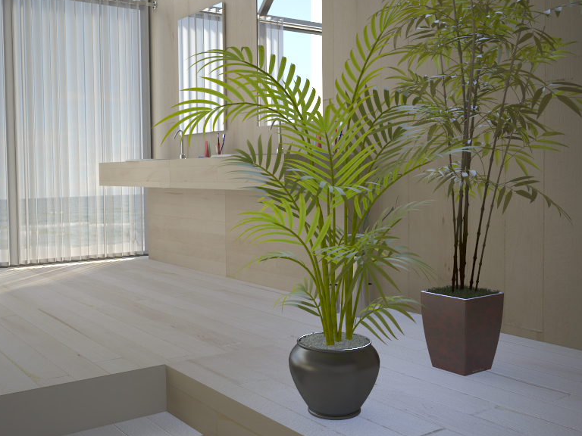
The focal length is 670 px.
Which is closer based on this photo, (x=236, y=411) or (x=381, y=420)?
(x=381, y=420)

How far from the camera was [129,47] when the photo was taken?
208 inches

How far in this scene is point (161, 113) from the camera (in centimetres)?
538

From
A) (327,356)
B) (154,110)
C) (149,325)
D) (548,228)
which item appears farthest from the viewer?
(154,110)

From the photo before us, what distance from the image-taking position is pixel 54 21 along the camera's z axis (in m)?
4.90

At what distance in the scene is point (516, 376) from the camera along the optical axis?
2265 millimetres

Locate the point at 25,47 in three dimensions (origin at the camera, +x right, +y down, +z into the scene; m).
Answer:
(-1.95, -1.25, 4.85)

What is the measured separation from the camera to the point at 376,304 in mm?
1897

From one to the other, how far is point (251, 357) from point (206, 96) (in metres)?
2.67

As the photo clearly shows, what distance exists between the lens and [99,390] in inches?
89.3

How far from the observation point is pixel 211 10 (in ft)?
15.2

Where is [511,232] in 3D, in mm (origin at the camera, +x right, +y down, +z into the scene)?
(916, 58, 2811)

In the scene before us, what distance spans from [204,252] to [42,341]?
1.96 metres

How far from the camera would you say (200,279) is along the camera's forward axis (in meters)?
4.33

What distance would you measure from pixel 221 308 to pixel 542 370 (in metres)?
1.62

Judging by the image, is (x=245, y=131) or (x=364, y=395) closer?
(x=364, y=395)

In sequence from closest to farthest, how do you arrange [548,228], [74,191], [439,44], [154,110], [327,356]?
[327,356], [439,44], [548,228], [74,191], [154,110]

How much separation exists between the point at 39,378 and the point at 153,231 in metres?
3.08

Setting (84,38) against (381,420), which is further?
(84,38)

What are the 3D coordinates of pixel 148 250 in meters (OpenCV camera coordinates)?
(-1.14, 0.26, 5.37)

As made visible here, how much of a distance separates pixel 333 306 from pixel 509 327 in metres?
1.26

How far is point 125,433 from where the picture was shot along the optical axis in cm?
222

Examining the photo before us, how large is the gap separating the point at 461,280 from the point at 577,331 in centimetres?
60
